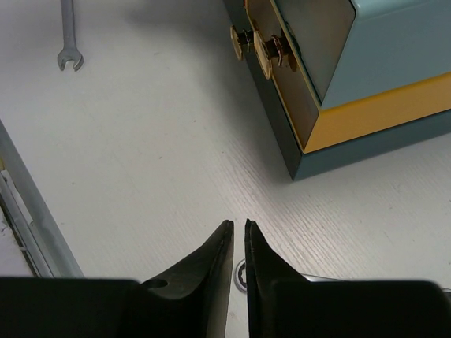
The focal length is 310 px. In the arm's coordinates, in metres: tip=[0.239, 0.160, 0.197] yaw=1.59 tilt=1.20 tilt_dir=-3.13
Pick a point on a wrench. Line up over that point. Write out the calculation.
Wrench: at (68, 53)
Spot straight below the gripper: (244, 263)
Offset right in the image ≈ -0.228 m
Offset up in the image ≈ 0.259 m
Image right, in the arm's axes = (cos(yaw), sin(yaw)) = (cos(1.59), sin(1.59)) = (-0.019, 1.000)
Image up, in the arm's axes = (-sin(yaw), cos(yaw)) = (-1.000, -0.019)
Move = offset right × image right + offset up × image up = -0.228 × (-0.019, 1.000) + 0.259 × (-1.000, -0.019) = (-0.255, -0.233) m
Target = tip + move = (0.239, 0.160) + (-0.255, -0.233) = (-0.016, -0.073) m
Distance to move = √((-0.255)² + (-0.233)²) = 0.345 m
Lined up to begin with (within 0.02 m)? 0.345 ≥ 0.02, so no
